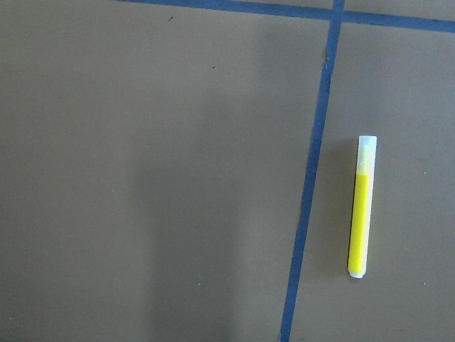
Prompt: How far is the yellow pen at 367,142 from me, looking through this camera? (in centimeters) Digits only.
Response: 30.2

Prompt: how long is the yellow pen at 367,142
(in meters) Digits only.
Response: 0.132

